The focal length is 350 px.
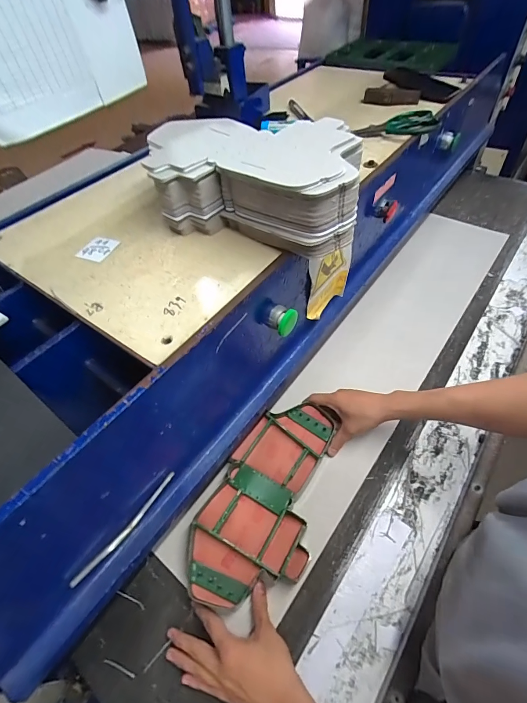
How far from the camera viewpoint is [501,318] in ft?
2.595

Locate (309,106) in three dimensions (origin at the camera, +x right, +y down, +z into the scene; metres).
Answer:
(0.102, -0.545, 0.771)

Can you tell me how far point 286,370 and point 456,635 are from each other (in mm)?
373

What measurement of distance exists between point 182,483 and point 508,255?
96.9cm

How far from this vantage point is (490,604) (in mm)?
298

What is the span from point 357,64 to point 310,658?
1.224 m

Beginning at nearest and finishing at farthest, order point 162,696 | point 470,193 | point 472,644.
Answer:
point 472,644 < point 162,696 < point 470,193

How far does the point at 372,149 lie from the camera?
610 millimetres

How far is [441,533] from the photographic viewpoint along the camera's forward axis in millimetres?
539

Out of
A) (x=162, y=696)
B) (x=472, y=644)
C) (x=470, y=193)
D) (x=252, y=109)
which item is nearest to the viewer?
(x=472, y=644)

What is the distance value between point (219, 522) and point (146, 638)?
172 millimetres

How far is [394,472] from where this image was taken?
571 mm

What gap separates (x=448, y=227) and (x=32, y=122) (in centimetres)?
96.1

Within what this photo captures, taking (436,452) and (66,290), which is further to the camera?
(436,452)

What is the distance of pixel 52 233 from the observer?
1.698 ft

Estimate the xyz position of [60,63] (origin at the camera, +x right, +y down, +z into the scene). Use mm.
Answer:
(-293, -417, 501)

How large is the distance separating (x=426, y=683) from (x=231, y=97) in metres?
0.956

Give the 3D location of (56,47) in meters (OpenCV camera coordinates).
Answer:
(-0.292, -0.429, 0.489)

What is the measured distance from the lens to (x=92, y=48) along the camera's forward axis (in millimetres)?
522

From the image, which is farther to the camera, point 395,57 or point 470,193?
point 470,193

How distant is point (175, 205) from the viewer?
0.459m

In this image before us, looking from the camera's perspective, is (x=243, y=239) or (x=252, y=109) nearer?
(x=243, y=239)

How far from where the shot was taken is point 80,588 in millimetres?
382
